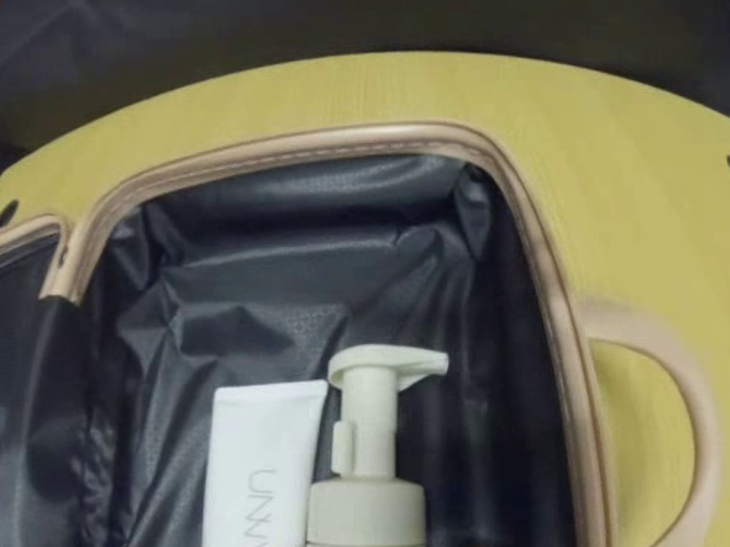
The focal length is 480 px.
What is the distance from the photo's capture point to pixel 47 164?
0.457m

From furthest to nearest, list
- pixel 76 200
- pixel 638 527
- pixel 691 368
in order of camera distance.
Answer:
1. pixel 76 200
2. pixel 691 368
3. pixel 638 527

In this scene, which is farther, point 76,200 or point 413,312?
point 76,200

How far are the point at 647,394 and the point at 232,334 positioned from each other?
239 mm

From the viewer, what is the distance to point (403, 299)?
0.821 ft

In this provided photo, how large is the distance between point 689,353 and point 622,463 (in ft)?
0.309

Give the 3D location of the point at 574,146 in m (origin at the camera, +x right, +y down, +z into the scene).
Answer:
(0.168, -0.129, 0.362)

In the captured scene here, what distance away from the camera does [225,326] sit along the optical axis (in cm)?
25.4

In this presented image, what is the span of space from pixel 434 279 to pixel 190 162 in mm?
146

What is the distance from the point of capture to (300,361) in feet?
0.772

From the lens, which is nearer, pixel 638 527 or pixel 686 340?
pixel 638 527

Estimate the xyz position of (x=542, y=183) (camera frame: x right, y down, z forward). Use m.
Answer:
(0.128, -0.082, 0.336)

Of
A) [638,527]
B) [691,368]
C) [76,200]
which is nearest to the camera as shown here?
[638,527]

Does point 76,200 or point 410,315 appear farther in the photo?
point 76,200

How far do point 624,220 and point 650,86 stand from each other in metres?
0.268

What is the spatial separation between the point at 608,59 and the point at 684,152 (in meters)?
0.203

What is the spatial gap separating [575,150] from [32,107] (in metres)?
0.570

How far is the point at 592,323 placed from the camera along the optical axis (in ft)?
0.799

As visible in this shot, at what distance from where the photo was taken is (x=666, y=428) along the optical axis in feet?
0.735

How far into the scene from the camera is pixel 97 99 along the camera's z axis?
19.36 inches

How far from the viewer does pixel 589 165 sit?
13.69 inches

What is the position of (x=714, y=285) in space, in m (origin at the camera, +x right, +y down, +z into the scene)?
(0.246, -0.009, 0.278)

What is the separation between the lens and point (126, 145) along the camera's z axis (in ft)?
1.402
